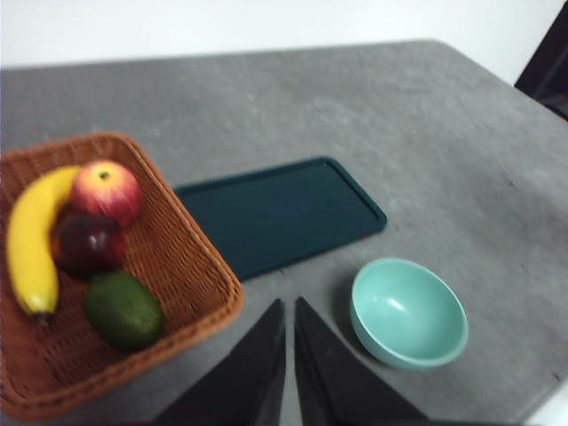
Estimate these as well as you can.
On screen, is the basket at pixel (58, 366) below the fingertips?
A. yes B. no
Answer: A.
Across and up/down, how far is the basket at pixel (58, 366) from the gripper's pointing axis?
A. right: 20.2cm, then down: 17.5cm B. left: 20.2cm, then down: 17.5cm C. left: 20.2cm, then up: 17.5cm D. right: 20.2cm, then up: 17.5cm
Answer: B.
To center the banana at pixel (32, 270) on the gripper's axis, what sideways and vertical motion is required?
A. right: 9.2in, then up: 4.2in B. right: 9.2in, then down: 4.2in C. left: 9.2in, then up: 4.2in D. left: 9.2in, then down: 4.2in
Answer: D.
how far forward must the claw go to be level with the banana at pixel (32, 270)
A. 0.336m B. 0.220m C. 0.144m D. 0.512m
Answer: B.
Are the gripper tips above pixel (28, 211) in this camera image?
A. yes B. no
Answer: B.
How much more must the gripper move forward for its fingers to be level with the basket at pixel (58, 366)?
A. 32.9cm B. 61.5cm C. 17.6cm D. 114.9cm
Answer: C.
